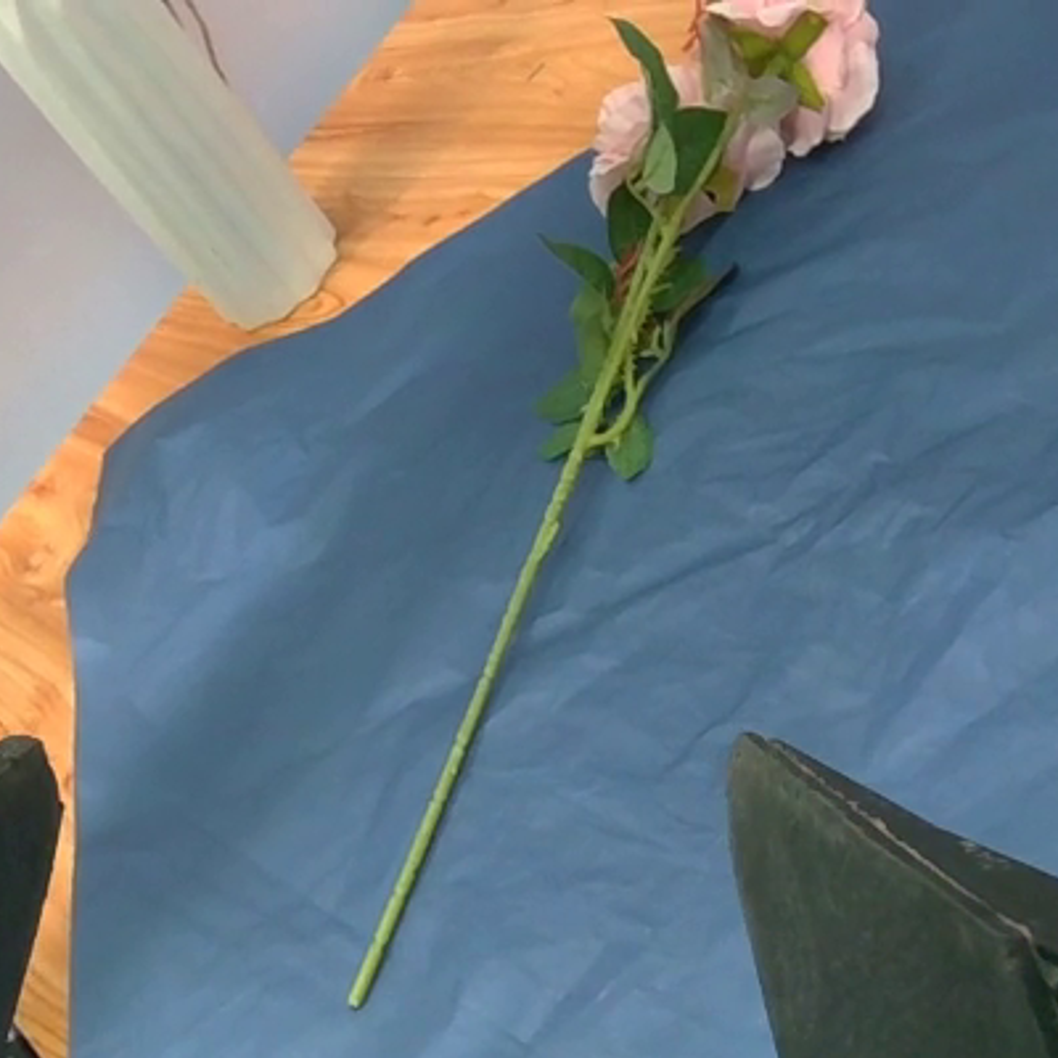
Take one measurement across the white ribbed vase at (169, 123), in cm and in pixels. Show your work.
Real span: about 7.9 cm
Opposite edges: (102, 181), (221, 80)
Apparent span = sqrt((221 - 102)^2 + (181 - 80)^2) = 156 px
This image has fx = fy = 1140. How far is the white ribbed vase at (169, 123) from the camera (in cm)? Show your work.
Depth = focal length * real span / apparent span = 1140 * 7.9 / 156 = 57.7 cm
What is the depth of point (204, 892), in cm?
44.2
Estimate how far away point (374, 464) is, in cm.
52.4
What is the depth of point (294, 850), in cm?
43.3
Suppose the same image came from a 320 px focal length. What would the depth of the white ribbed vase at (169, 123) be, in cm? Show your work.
Depth = focal length * real span / apparent span = 320 * 7.9 / 156 = 16.2 cm
